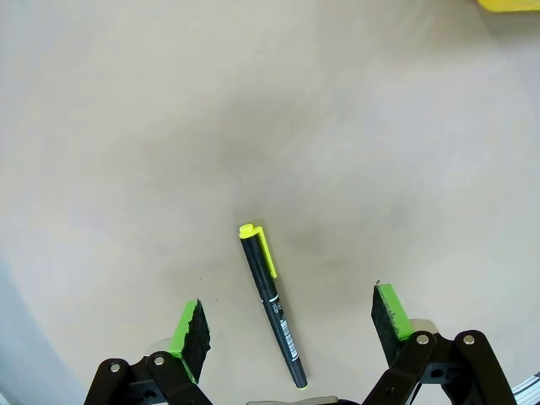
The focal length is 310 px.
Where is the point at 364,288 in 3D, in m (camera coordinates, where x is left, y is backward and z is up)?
(-0.061, -0.182, -0.053)

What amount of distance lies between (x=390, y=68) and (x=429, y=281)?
0.441 ft

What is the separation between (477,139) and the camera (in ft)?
0.501

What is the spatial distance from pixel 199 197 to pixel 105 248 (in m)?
0.084

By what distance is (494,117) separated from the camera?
148mm

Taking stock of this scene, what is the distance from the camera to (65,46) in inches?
6.28

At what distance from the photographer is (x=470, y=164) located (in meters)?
0.157

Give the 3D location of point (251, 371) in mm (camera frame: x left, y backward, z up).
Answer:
(13, -207, -126)

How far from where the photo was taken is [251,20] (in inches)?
5.88

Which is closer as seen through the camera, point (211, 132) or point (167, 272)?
point (211, 132)

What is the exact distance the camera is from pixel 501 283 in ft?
0.568

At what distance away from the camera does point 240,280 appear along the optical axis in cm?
18.8

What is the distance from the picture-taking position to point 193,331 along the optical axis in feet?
0.389

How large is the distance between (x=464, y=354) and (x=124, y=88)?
0.213 meters

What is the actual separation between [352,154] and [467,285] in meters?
0.126

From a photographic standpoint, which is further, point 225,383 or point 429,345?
point 225,383

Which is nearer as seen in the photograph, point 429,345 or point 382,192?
point 429,345

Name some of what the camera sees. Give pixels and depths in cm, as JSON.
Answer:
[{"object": "pen", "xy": [272, 304], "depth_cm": 18.0}]
